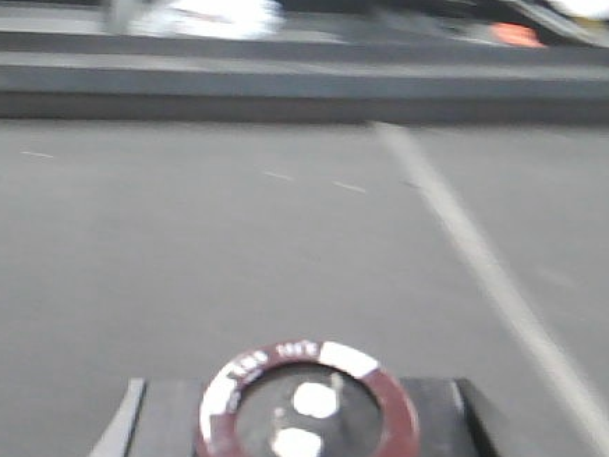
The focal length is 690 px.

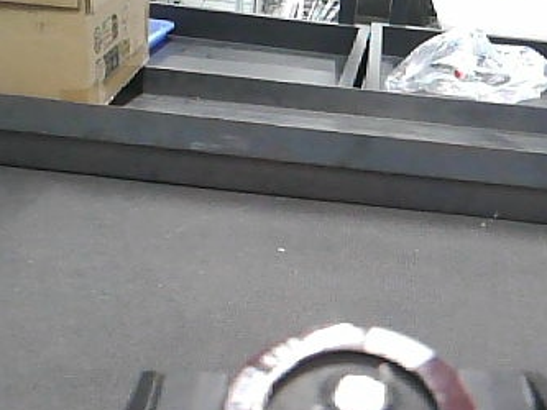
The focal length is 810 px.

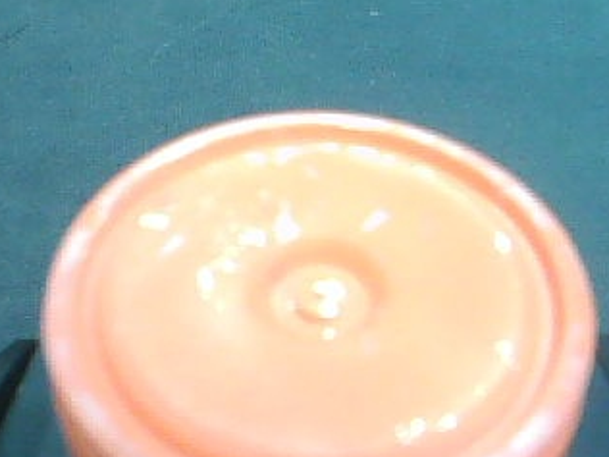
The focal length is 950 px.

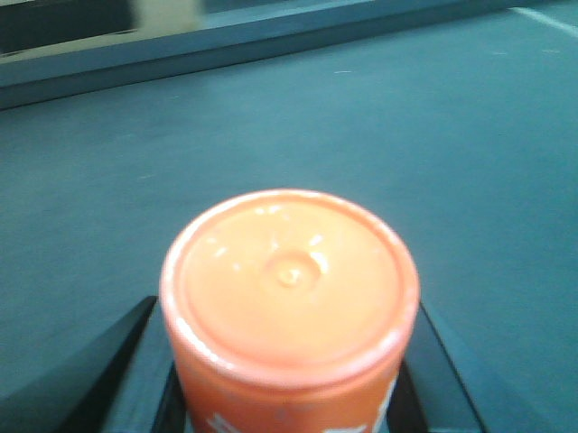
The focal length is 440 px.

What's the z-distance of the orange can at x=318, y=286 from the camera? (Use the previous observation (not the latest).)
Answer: 0.091 m
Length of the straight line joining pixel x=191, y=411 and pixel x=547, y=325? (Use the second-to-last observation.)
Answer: 0.033 m
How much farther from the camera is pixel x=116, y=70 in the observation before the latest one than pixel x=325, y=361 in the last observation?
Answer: 0.534 m
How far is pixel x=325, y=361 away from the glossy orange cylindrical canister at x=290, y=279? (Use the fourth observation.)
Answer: 0.017 m
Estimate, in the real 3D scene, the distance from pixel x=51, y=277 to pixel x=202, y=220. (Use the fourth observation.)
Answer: 0.476 m
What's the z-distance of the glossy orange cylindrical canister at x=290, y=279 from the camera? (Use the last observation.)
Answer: 0.087 m
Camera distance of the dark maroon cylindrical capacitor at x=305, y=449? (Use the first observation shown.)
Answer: 0.093 m
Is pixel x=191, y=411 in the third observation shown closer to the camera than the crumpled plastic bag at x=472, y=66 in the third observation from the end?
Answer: yes
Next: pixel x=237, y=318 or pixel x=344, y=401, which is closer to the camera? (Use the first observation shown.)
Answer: pixel x=344, y=401
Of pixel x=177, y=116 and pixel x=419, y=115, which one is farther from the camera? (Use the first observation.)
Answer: pixel x=419, y=115
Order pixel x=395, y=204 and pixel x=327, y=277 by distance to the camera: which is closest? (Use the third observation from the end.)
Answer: pixel x=327, y=277
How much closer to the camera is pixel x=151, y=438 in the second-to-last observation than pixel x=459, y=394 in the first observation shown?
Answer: 0.027 m
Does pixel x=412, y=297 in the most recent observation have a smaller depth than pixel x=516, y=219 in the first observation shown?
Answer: yes
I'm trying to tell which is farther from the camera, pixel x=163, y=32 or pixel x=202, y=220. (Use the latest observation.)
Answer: pixel x=163, y=32
